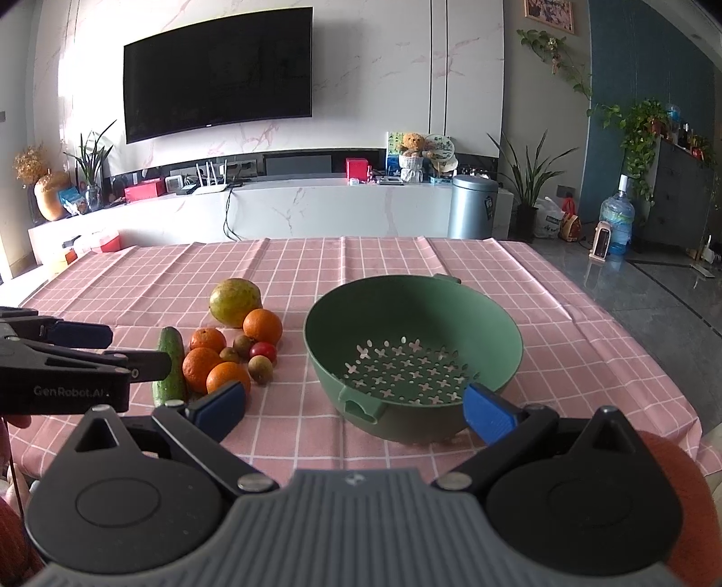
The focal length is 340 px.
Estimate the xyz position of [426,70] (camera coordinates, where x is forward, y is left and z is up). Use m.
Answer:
(1.626, -0.415, 1.391)

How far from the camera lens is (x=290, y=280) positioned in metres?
0.542

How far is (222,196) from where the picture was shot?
169.8cm

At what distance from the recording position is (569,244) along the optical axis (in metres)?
1.960

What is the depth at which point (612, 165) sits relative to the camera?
189.8cm

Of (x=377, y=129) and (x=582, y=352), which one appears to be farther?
(x=377, y=129)

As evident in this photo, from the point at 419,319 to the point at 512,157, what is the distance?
2054mm

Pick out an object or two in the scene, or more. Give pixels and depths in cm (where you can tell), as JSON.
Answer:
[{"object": "white TV cabinet", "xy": [315, 208], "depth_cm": 178.3}, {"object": "colander", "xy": [413, 348], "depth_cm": 38.4}, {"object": "fruit", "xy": [225, 357]}, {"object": "metal bin", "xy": [471, 208], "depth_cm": 158.3}]

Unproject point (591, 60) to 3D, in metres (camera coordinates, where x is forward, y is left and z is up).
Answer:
(1.482, -1.693, 1.761)

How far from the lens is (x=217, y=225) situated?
70.18 inches

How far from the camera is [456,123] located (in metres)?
1.800

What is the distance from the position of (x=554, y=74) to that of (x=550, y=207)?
3.212 feet

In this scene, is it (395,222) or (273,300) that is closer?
(273,300)

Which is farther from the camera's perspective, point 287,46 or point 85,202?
point 85,202

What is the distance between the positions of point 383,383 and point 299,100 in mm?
1780

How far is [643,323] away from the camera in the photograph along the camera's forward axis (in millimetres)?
1137

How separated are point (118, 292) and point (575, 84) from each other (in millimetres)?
2724

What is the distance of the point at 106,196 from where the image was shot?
181.0 cm
